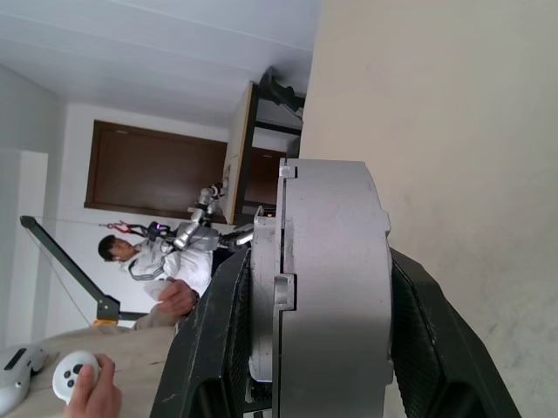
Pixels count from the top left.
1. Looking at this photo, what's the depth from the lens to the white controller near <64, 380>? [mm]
About 456 millimetres from the camera.
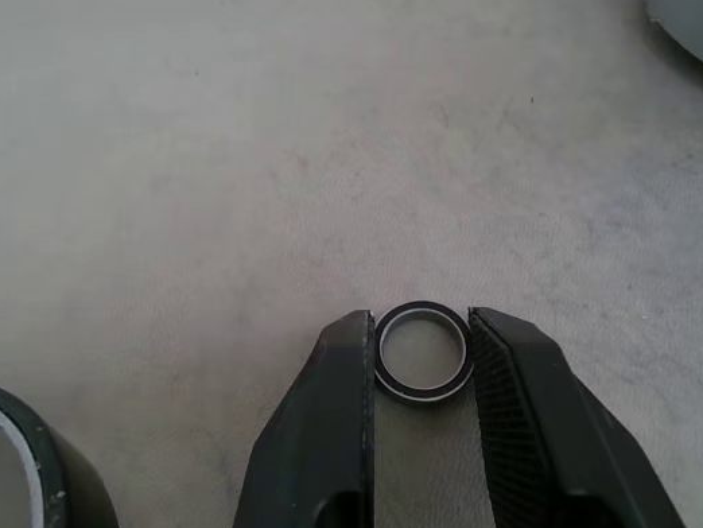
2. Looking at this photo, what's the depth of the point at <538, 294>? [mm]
About 104 millimetres from the camera.
